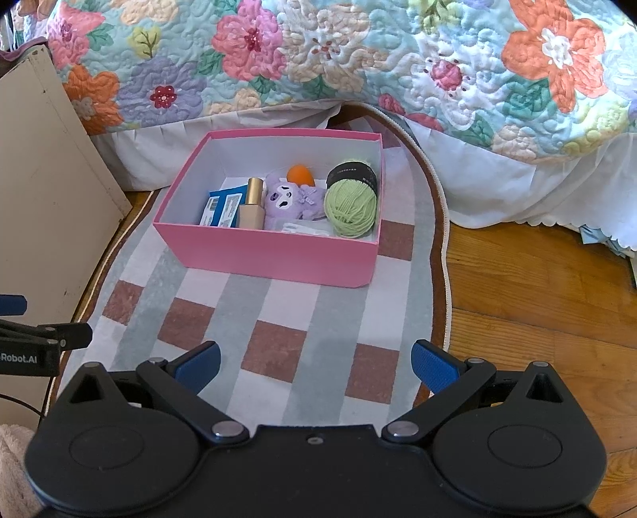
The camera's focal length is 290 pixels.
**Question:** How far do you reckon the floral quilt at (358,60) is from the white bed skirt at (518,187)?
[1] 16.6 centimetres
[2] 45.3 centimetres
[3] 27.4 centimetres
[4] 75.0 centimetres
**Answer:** [3] 27.4 centimetres

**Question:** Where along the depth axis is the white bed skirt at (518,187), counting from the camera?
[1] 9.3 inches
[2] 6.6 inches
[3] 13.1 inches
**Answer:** [3] 13.1 inches

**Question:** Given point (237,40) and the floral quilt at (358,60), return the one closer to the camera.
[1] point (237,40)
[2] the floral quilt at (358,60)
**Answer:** [2] the floral quilt at (358,60)

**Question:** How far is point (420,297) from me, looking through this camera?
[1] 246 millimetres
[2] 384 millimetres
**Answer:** [2] 384 millimetres

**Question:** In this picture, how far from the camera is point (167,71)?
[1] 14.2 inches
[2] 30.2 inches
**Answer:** [1] 14.2 inches

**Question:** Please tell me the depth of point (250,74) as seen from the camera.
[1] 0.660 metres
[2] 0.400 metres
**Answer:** [2] 0.400 metres

